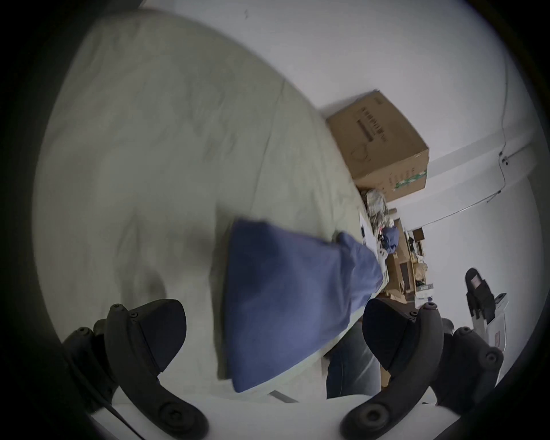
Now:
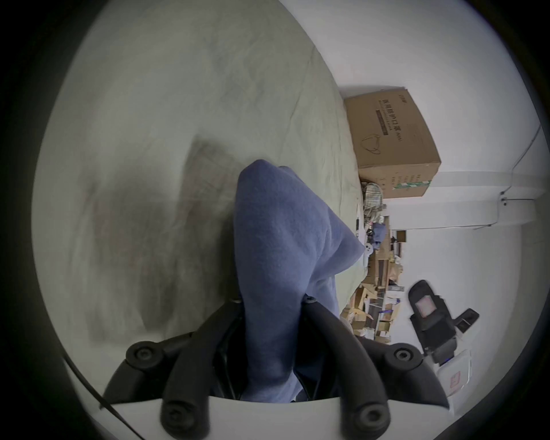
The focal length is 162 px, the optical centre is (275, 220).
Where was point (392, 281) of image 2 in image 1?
[419, 281]
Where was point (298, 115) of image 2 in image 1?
[271, 149]
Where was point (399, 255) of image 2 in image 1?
[421, 254]
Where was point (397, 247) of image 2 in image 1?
[417, 246]
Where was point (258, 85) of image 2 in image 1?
[231, 136]
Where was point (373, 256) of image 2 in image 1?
[391, 260]
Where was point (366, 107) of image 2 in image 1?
[347, 120]
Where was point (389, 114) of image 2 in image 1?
[369, 120]
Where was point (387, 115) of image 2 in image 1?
[368, 121]
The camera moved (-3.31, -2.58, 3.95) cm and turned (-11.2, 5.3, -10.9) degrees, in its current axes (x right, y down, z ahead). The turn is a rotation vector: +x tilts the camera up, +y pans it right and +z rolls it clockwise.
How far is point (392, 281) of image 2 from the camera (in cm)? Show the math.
In image 1: (419, 281)
Lens distortion: too large to triangulate
Depth ≈ 271.1 cm
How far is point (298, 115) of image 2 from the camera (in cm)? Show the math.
In image 1: (271, 149)
Lens distortion: too large to triangulate
Depth ≈ 19.0 cm
